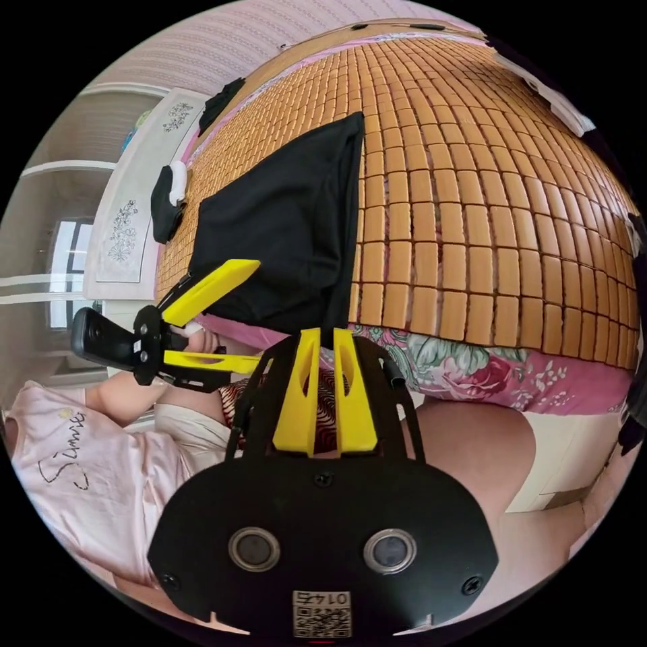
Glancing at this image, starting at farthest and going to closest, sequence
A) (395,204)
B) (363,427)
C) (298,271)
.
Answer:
(298,271), (395,204), (363,427)

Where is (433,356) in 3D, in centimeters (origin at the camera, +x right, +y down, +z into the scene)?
(8.2, 2.0, 13.0)

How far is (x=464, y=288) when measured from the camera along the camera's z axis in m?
0.110

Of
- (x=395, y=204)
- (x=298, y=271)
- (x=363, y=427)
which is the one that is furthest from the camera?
(x=298, y=271)

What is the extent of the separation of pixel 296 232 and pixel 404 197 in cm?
11.2

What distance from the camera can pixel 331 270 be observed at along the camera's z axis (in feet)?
0.529

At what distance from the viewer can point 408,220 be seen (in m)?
0.128

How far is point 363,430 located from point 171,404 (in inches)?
15.53

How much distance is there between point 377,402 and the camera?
0.071 metres

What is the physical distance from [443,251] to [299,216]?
14.7cm

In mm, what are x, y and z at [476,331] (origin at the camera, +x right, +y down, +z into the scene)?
(105, 1, 107)

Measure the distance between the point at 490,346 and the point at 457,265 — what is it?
62mm

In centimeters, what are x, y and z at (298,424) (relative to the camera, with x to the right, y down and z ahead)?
(-1.0, 3.4, 6.4)

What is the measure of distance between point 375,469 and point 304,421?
0.030 metres

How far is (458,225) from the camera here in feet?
0.351

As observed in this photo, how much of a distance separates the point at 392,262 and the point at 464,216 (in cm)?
7.0

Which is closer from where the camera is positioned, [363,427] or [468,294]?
[363,427]

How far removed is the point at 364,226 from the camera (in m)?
0.150

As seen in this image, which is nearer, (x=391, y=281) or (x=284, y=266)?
(x=391, y=281)

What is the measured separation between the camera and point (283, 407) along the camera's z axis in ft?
0.228

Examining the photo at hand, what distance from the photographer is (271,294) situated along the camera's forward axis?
204 millimetres

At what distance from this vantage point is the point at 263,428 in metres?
0.061
